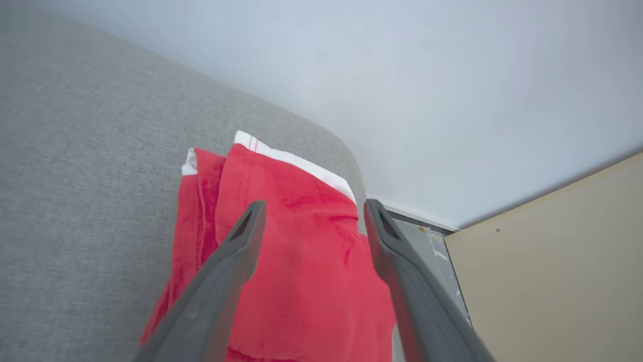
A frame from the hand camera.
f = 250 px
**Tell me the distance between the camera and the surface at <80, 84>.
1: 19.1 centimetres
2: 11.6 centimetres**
1: 19.1 centimetres

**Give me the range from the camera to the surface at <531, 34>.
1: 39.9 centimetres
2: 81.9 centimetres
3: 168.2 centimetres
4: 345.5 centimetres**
1: 39.9 centimetres

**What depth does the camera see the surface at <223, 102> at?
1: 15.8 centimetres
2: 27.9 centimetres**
2: 27.9 centimetres

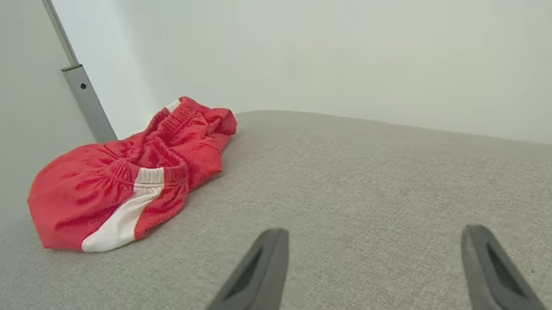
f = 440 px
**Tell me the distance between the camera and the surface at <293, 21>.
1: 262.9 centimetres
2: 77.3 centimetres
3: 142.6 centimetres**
2: 77.3 centimetres

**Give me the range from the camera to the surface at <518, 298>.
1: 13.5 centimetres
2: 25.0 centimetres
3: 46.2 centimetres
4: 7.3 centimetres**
4: 7.3 centimetres

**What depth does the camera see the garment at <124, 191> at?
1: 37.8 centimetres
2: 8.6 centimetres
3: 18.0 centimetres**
1: 37.8 centimetres

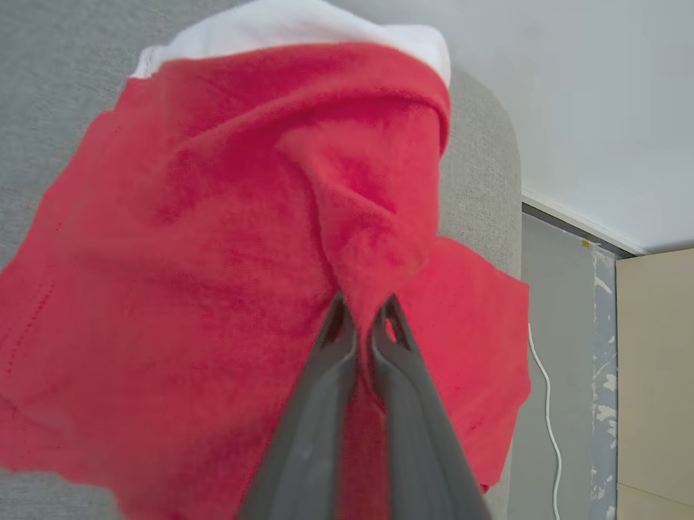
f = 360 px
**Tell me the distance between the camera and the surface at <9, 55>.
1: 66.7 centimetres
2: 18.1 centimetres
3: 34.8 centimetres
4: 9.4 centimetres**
2: 18.1 centimetres

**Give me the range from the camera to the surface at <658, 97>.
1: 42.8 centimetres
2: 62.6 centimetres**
1: 42.8 centimetres

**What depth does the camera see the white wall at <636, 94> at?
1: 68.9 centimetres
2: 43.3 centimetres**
2: 43.3 centimetres

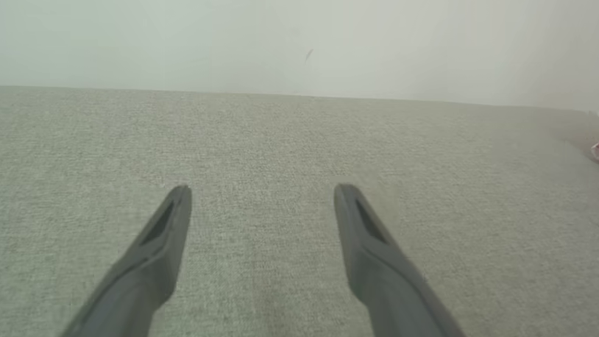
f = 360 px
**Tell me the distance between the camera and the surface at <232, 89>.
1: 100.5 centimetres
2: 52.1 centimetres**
2: 52.1 centimetres

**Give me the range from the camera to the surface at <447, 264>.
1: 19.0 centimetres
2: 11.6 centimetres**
1: 19.0 centimetres

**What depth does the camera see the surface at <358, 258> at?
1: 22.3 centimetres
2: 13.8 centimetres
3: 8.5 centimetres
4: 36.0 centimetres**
3: 8.5 centimetres

